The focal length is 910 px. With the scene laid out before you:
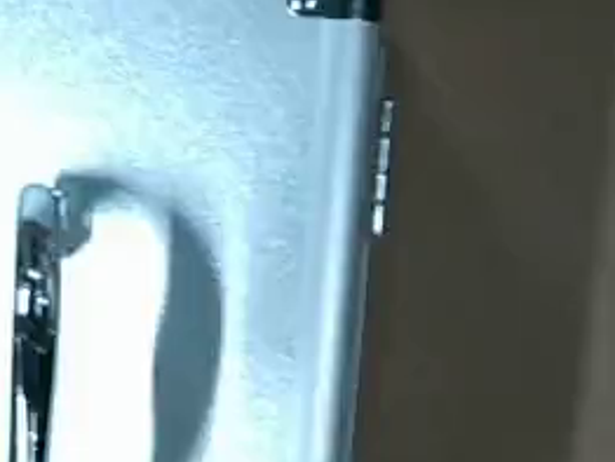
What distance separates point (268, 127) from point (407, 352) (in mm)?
185

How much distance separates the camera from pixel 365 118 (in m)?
0.22

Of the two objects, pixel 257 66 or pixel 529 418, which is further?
pixel 529 418

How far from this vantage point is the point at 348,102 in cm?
21.9

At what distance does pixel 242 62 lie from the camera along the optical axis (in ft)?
0.72

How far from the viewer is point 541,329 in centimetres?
37.9

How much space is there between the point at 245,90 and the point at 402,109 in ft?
0.53

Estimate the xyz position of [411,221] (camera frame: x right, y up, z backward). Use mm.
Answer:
(41, 4, -376)

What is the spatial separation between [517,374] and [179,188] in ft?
0.68

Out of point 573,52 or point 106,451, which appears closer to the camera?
point 106,451

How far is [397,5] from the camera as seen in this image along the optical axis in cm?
36.7

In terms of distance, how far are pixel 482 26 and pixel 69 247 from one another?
0.21 meters

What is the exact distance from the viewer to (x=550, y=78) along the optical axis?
36.7cm

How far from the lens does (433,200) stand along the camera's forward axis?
1.230ft

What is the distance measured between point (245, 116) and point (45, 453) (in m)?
0.10

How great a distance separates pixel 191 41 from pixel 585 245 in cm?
21.2

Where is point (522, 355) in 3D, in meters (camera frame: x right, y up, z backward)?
(0.084, -0.049, -0.380)

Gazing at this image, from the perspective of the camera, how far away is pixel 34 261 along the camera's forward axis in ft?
0.67

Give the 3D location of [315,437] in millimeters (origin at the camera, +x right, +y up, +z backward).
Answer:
(1, -52, -233)

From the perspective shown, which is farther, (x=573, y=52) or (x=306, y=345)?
(x=573, y=52)

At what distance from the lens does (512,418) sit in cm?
38.4
